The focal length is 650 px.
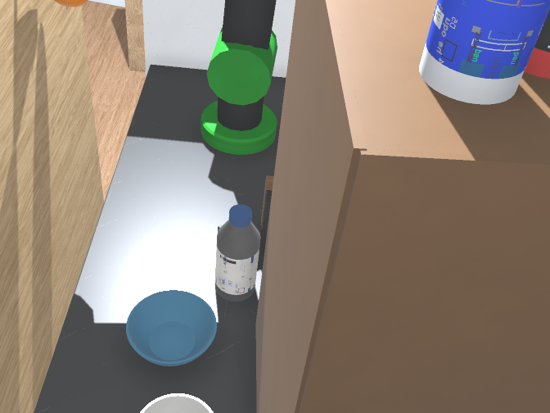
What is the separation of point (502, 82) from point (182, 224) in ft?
2.48

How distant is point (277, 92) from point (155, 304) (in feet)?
1.99

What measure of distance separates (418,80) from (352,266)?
10.3cm

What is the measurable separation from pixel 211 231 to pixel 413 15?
67.0cm

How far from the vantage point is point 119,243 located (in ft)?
3.23

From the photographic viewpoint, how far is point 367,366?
407 mm

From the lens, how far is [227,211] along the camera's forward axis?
1059 millimetres

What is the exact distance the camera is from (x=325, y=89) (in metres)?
0.38

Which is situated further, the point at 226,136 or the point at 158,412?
the point at 226,136

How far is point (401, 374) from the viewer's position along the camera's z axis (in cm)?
41.4

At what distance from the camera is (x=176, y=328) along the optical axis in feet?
2.88

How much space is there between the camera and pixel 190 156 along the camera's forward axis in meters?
1.15

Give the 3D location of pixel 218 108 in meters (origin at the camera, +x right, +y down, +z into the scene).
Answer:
(-0.102, -0.176, 1.168)

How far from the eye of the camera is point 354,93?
12.81 inches

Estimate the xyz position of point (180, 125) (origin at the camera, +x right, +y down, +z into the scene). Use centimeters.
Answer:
(-17.7, -15.1, 121.5)

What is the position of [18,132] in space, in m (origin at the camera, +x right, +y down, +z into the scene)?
(-0.403, -0.116, 1.016)

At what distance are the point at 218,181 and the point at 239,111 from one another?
0.13 metres

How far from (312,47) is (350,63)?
0.357ft

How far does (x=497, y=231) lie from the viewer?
32.7 cm
